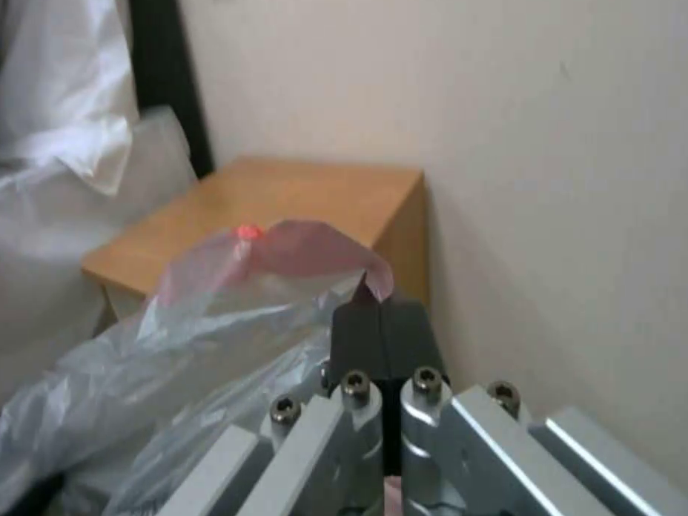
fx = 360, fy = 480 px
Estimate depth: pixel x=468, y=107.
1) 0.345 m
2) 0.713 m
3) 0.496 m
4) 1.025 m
3) 0.496 m
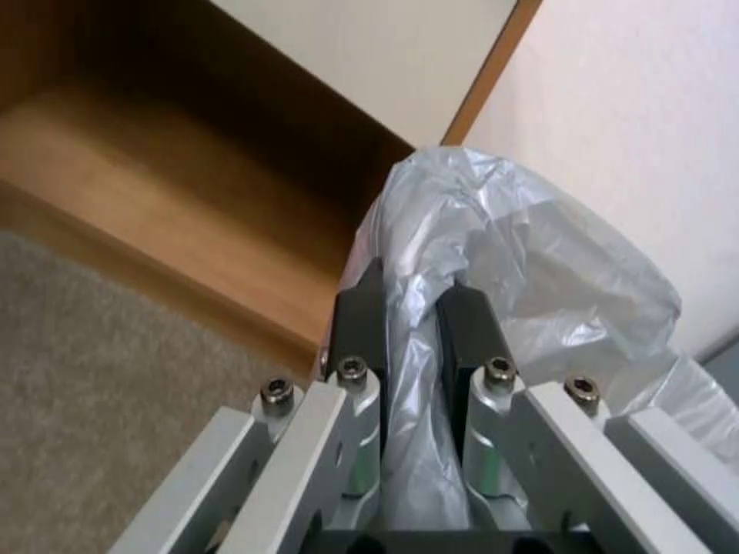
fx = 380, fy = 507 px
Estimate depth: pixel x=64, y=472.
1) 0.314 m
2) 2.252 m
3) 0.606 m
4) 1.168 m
1) 0.314 m
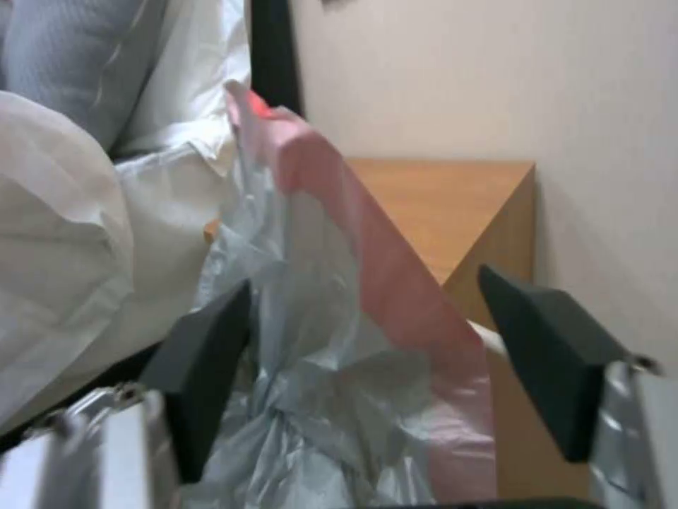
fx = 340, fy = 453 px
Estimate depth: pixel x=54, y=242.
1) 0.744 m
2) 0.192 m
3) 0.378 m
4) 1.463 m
3) 0.378 m
